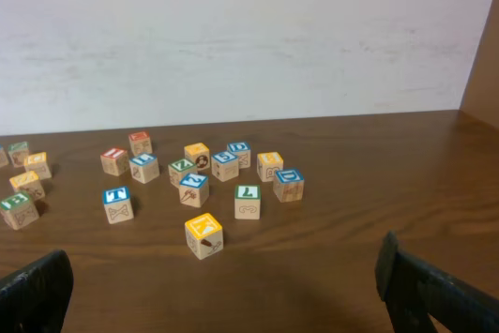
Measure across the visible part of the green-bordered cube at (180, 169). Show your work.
Physical size ≈ 3.9 cm
Endpoints: (169, 179), (192, 161)
Size in pixels = √((192 − 169)² + (179 − 161)²) = 29 px
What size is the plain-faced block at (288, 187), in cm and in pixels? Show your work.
Physical size ≈ 4.1 cm
Endpoints: (288, 169), (288, 201)
Size in pixels = 201 − 169 = 32 px
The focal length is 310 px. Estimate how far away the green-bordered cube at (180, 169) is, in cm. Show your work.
Depth = focal length × physical size ÷ size in pixels = 310 × 3.9 ÷ 29 = 41.7 cm
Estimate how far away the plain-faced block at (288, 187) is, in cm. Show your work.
Depth = focal length × physical size ÷ size in pixels = 310 × 4.1 ÷ 32 = 39.7 cm
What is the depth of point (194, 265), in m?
0.31
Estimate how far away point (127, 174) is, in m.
0.46
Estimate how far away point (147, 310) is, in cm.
26.7
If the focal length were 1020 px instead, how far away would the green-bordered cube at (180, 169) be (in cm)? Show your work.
Depth = focal length × physical size ÷ size in pixels = 1020 × 3.9 ÷ 29 = 137.2 cm
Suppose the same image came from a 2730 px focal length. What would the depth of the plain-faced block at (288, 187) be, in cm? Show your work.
Depth = focal length × physical size ÷ size in pixels = 2730 × 4.1 ÷ 32 = 349.8 cm
